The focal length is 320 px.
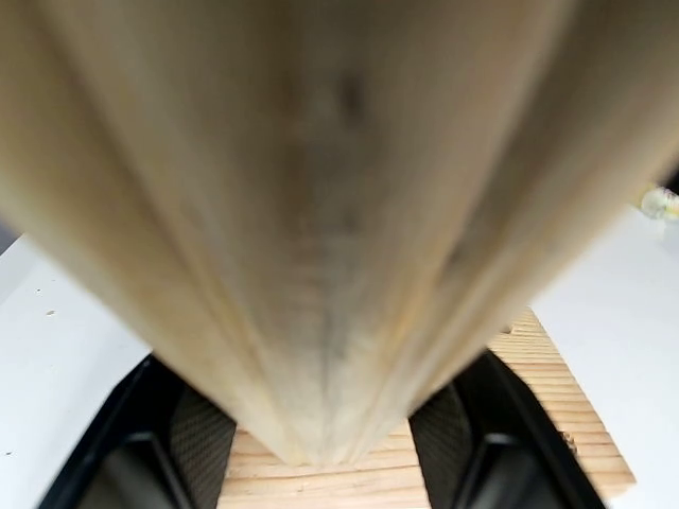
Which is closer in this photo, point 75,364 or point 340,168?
point 340,168

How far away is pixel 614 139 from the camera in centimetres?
5.0

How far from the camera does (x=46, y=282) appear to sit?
21.9 cm

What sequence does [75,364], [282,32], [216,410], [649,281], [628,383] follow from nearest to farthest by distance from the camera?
[282,32], [216,410], [75,364], [628,383], [649,281]

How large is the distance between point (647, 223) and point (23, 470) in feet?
2.51

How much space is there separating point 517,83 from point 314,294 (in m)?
0.04

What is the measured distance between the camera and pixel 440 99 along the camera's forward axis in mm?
43

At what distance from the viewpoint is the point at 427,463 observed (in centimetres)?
7.3

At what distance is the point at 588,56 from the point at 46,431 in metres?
0.24

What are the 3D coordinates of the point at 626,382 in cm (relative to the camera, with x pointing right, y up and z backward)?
(24.7, -9.0, -26.6)

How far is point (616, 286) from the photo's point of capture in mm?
362

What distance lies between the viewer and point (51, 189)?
5.3 centimetres

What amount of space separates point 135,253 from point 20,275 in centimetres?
24.2

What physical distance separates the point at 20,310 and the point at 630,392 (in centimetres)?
45.0

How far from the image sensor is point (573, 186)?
0.05m

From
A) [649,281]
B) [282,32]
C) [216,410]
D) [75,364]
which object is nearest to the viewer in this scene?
[282,32]

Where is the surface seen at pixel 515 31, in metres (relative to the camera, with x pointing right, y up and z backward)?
(0.024, 0.031, -0.041)

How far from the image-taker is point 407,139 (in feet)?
0.15

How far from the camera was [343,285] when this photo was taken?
5.5 centimetres

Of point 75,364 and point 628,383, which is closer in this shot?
point 75,364

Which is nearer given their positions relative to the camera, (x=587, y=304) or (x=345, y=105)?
(x=345, y=105)

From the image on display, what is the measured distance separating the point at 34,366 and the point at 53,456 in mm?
56

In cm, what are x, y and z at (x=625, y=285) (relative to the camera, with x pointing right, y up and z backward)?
(33.9, -1.4, -36.8)
